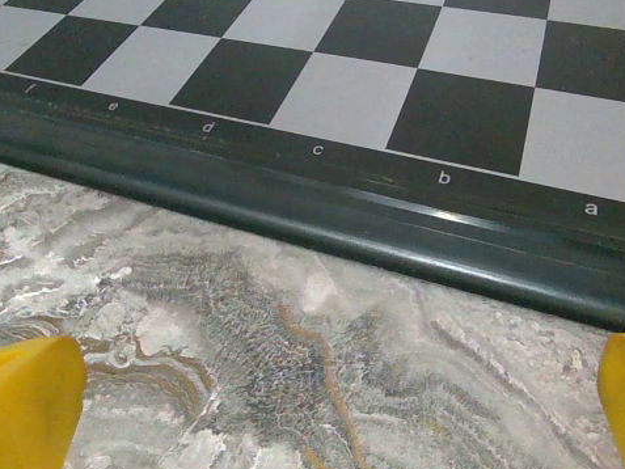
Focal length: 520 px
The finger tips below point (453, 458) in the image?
no
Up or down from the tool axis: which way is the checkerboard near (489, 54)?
up
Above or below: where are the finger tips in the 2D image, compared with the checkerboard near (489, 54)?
below
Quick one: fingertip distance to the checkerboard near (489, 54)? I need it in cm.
13.0
